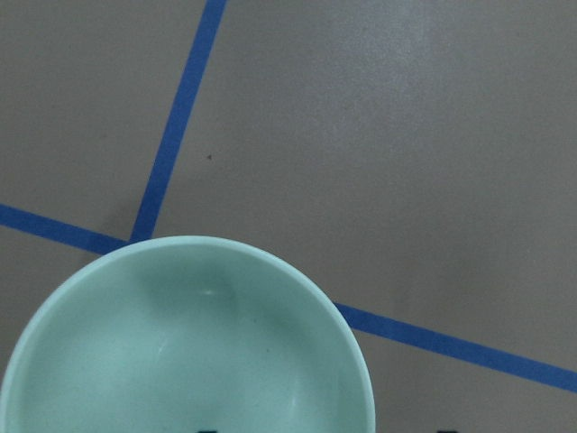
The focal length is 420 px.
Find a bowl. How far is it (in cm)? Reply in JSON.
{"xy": [181, 353], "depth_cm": 19.4}
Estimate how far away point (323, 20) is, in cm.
21.3
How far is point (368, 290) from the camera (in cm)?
20.9
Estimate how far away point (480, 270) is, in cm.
21.1
